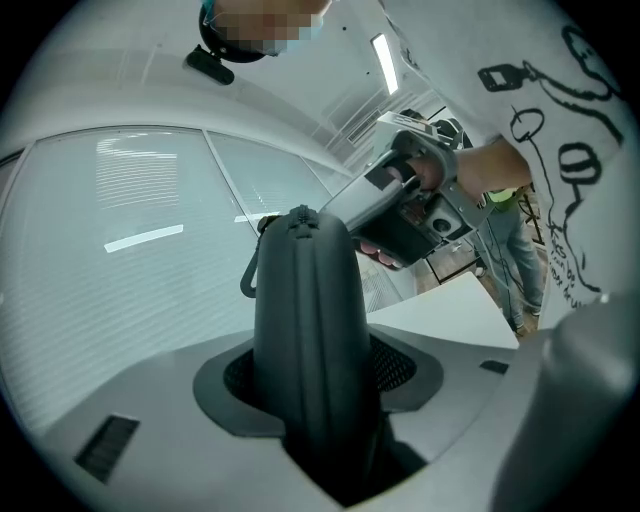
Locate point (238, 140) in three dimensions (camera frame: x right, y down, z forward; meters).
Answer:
(-0.631, -0.879, 0.925)

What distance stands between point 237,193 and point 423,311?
1.106 metres

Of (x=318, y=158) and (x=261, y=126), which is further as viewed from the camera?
(x=318, y=158)

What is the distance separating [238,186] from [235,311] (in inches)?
25.13

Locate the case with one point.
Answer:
(305, 301)

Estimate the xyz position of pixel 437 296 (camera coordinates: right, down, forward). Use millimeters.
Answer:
(610, 224, 650)

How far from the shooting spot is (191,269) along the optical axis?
394mm

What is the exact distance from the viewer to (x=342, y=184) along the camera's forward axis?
7.307 ft

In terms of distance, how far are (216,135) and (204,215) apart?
0.773m

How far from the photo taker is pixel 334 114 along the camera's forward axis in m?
2.329

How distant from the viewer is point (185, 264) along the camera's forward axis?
0.387m

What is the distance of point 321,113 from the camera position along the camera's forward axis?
2179mm

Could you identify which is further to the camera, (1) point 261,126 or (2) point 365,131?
(2) point 365,131

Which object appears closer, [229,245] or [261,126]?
[229,245]

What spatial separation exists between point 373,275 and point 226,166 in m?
1.356

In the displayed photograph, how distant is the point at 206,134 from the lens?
69.9 centimetres

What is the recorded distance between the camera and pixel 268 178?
0.946 metres

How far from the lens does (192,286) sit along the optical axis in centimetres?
37.4
